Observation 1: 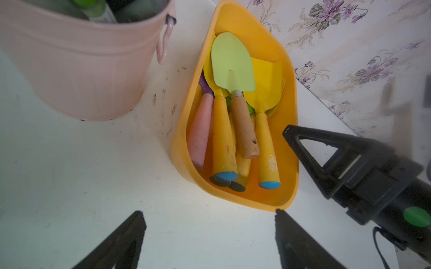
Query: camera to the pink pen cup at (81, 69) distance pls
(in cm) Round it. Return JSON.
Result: {"estimate_cm": 8}
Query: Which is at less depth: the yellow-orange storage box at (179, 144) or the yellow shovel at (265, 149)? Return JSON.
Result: {"estimate": "yellow-orange storage box"}
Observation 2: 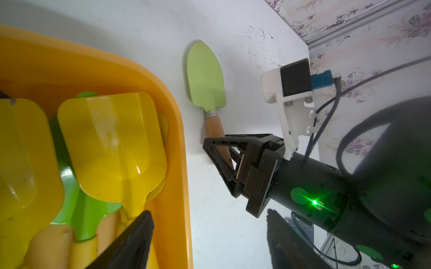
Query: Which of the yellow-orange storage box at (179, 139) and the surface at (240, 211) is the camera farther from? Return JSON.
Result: {"estimate": "surface at (240, 211)"}
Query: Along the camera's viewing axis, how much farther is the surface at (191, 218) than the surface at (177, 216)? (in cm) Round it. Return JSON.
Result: {"estimate_cm": 7}
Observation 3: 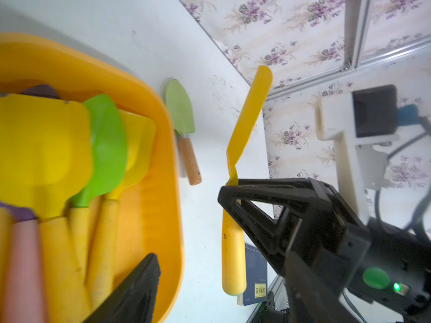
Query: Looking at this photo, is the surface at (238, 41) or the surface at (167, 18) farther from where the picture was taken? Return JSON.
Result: {"estimate": "surface at (238, 41)"}
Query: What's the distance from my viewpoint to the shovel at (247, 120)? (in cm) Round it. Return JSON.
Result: {"estimate_cm": 14}
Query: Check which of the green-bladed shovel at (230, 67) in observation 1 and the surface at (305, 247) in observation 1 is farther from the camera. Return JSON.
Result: {"estimate": "green-bladed shovel at (230, 67) in observation 1"}
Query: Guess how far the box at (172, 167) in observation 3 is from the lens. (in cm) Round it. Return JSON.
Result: {"estimate_cm": 24}
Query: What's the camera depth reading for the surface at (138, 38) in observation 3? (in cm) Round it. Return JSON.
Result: {"estimate_cm": 30}
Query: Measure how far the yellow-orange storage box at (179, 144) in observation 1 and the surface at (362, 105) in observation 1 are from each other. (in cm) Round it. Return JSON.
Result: {"estimate_cm": 68}
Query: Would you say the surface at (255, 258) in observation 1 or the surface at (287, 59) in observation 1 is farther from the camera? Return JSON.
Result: {"estimate": "surface at (287, 59) in observation 1"}
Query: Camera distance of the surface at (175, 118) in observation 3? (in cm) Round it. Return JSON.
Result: {"estimate_cm": 34}
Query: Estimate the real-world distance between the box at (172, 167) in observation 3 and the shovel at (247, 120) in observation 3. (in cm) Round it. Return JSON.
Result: {"estimate_cm": 13}
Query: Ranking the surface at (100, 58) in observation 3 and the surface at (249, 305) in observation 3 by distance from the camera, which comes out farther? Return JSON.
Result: {"estimate": "surface at (249, 305) in observation 3"}
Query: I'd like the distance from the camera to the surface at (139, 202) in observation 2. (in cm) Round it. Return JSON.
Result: {"estimate_cm": 14}
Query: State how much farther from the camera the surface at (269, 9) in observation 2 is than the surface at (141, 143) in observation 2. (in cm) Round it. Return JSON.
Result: {"estimate_cm": 28}
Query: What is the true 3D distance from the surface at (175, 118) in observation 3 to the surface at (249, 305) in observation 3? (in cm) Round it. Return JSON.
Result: {"estimate_cm": 49}
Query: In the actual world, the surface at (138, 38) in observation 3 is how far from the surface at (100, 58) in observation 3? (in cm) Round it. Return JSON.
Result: {"estimate_cm": 9}
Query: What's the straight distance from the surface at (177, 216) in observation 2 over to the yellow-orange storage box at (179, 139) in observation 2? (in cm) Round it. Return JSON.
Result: {"estimate_cm": 7}
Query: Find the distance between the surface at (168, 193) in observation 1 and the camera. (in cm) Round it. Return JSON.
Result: {"estimate_cm": 17}
